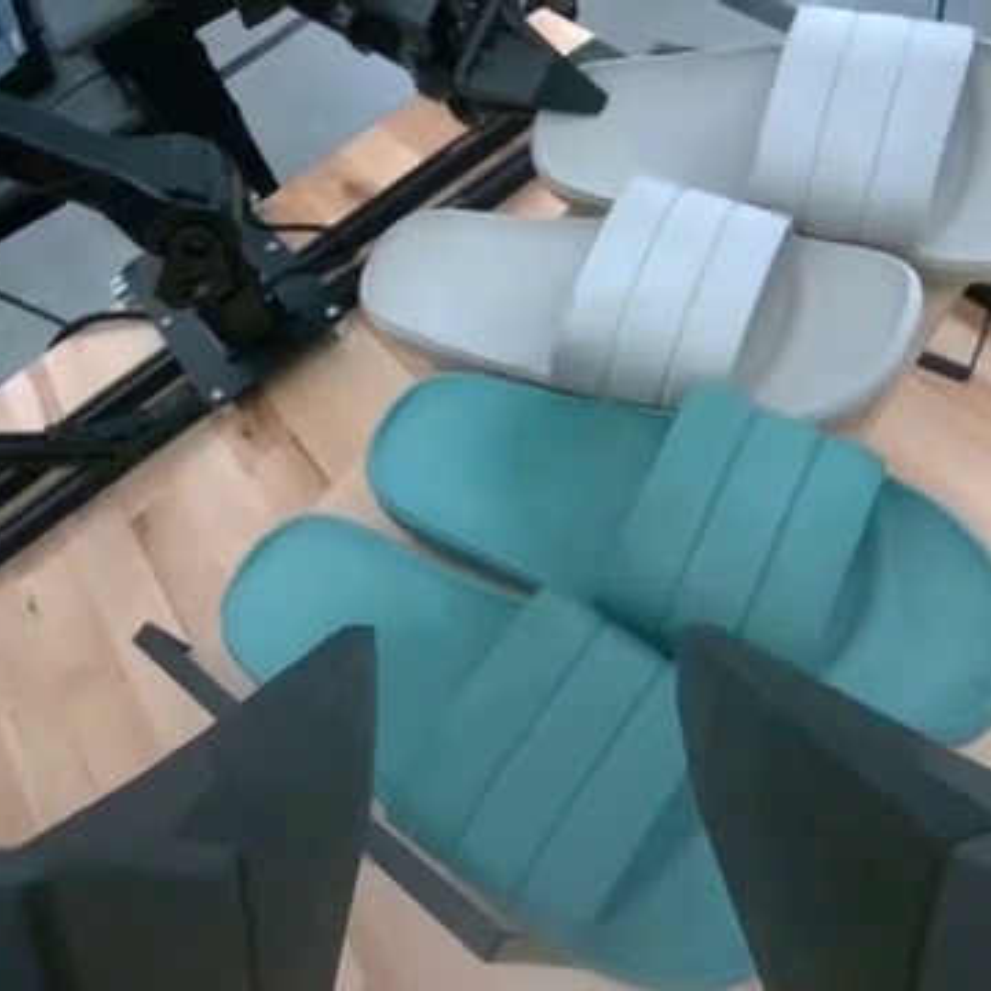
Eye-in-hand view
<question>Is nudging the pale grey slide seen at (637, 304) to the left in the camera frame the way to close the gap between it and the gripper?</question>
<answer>Yes.</answer>
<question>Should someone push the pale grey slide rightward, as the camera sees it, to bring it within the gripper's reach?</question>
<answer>No.</answer>
